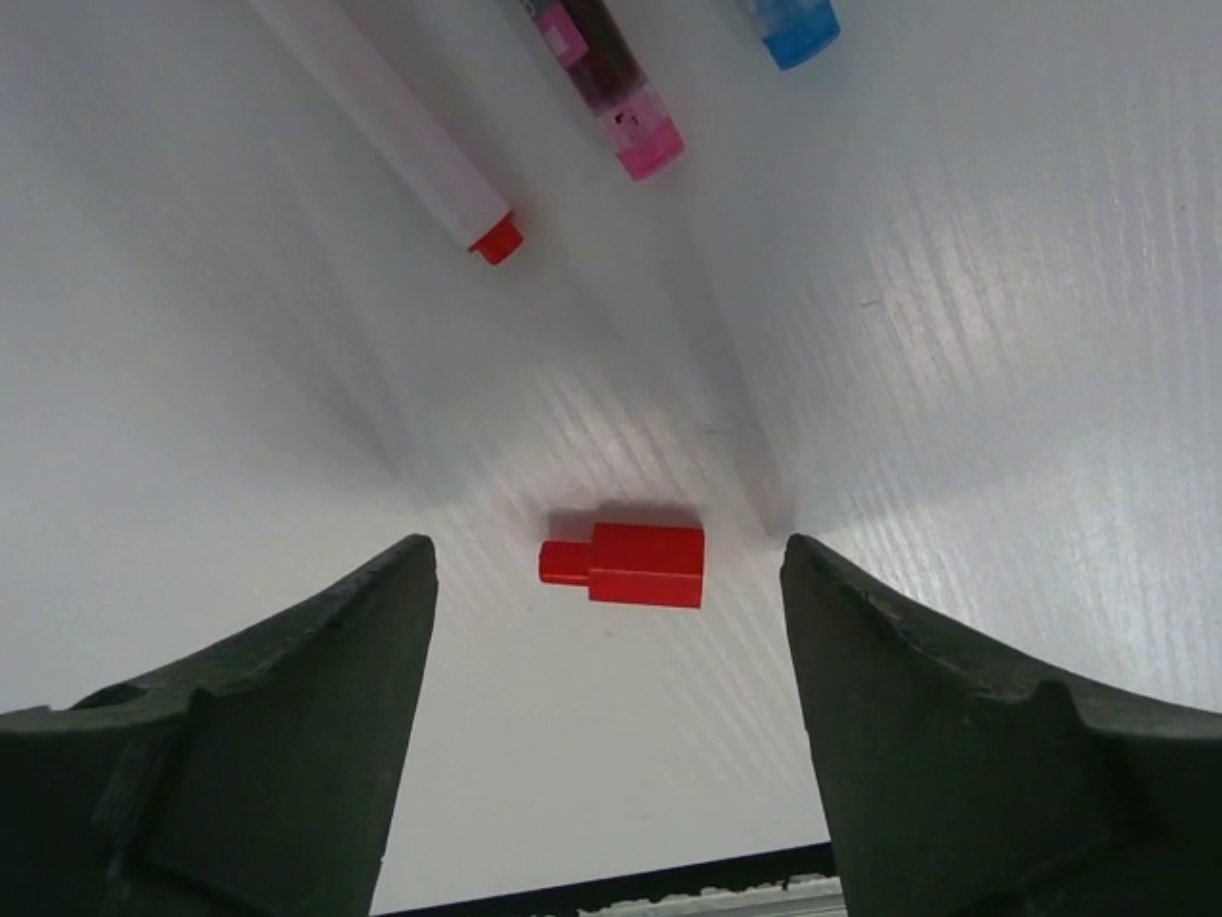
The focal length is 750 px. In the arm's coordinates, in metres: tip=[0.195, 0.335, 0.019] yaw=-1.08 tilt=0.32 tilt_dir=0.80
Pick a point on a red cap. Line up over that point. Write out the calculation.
Red cap: at (634, 564)
Spot straight below the gripper: (609, 533)
Offset right in the picture ≈ 0.005 m
Offset up in the picture ≈ -0.005 m
Picture right, in the arm's axes = (cos(yaw), sin(yaw)) = (cos(-1.08), sin(-1.08)) = (0.471, -0.882)
Picture up, in the arm's axes = (-sin(yaw), cos(yaw)) = (0.882, 0.471)
Move = offset right · picture right + offset up · picture up = 0.005 · (0.471, -0.882) + (-0.005) · (0.882, 0.471) = (-0.002, -0.007) m
Target = tip + move = (0.195, 0.335) + (-0.002, -0.007) = (0.193, 0.328) m
Length of the move = √((-0.002)² + (-0.007)²) = 0.007 m
Already lined up (within 0.02 m)? 0.007 < 0.02, so yes
